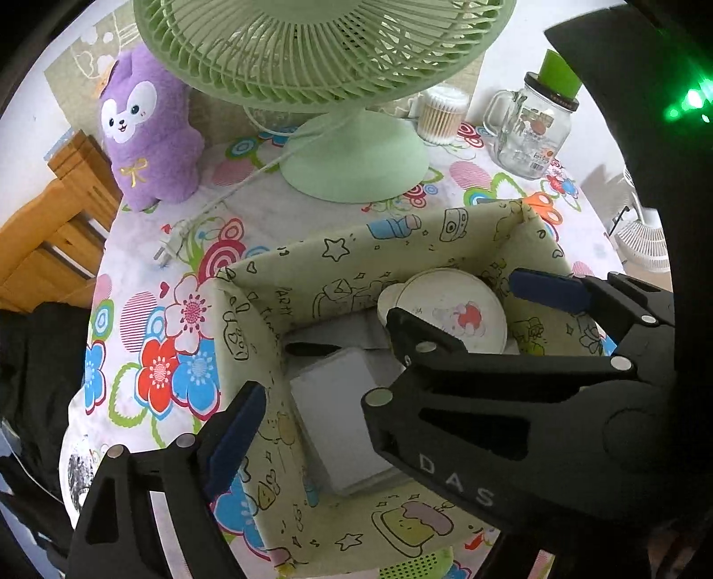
<question>What's the distance to the point at x=286, y=409 from the camera position?</question>
<answer>0.151 m</answer>
<question>Tell me the distance from the viewpoint to the flat grey-white case @ x=338, y=419.</question>
<answer>0.153 m</answer>
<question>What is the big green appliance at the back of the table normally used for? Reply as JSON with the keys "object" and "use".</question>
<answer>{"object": "electric fan", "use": "blowing air to keep people cool"}</answer>
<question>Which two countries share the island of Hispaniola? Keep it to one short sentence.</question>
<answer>Haiti and the Dominican Republic share Hispaniola.</answer>
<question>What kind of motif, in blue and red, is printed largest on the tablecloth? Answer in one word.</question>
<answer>Flowers</answer>
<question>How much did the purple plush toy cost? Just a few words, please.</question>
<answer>Can't tell from the photo.</answer>
<question>I want to know how far the point at x=209, y=177 is from the camera.</question>
<answer>0.278 m</answer>
